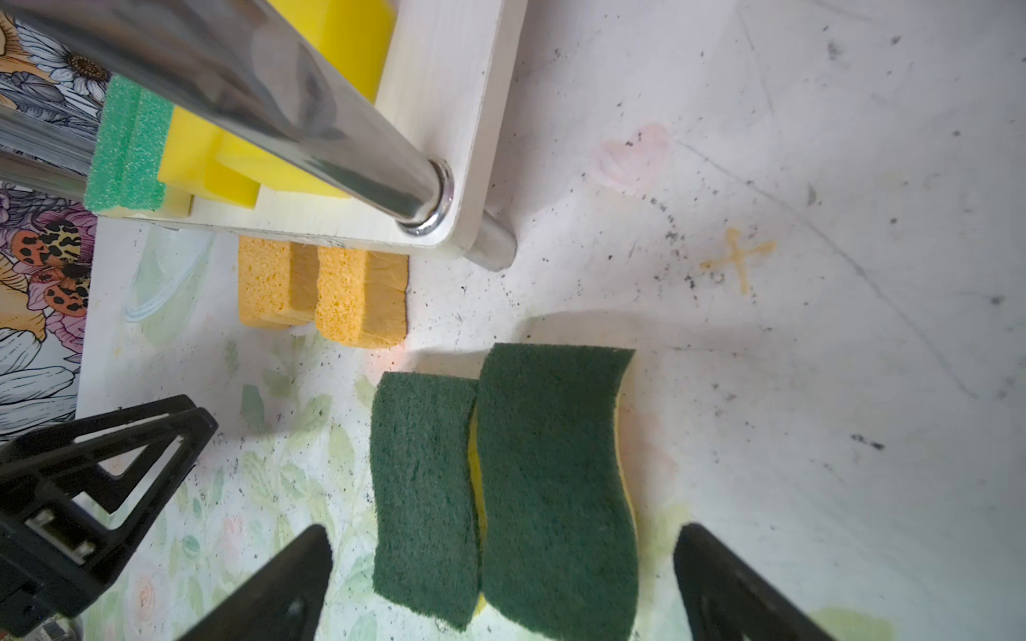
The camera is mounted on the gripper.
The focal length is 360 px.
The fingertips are 8.4 cm off the tabletop.
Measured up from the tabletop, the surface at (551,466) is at 2.6 cm.
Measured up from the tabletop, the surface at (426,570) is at 2.3 cm.
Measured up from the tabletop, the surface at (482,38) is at 6.5 cm.
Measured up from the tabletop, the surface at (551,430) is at 2.6 cm.
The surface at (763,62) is 0.0 cm above the tabletop.
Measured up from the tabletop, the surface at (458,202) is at 6.5 cm.
